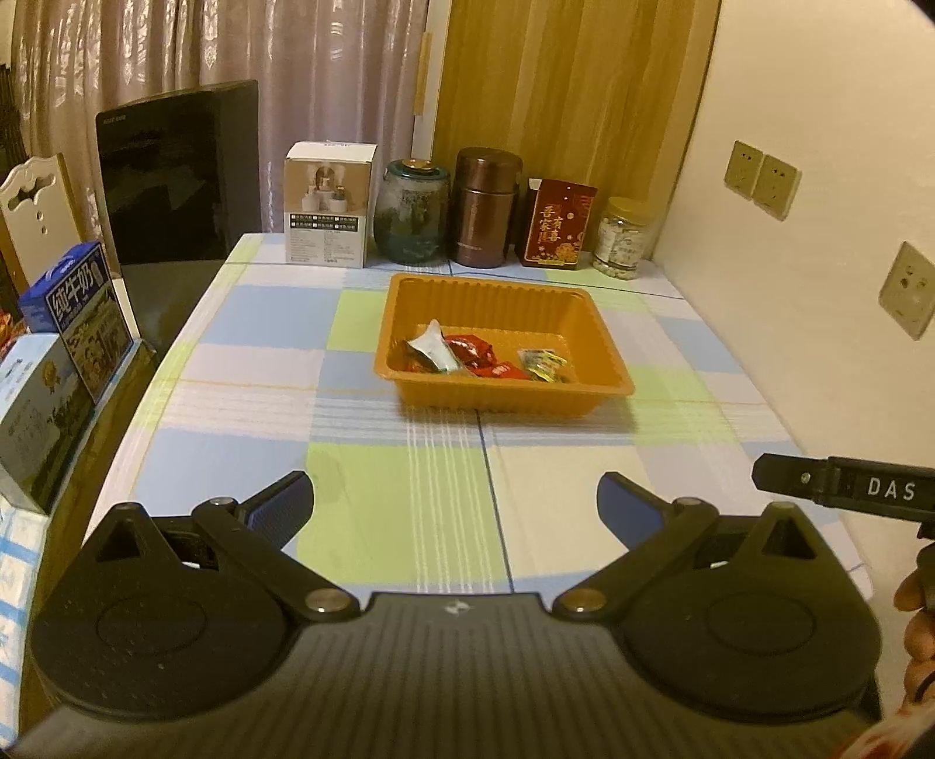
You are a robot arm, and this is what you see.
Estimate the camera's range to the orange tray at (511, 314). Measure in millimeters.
595 mm
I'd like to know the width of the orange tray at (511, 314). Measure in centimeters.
27.3 cm
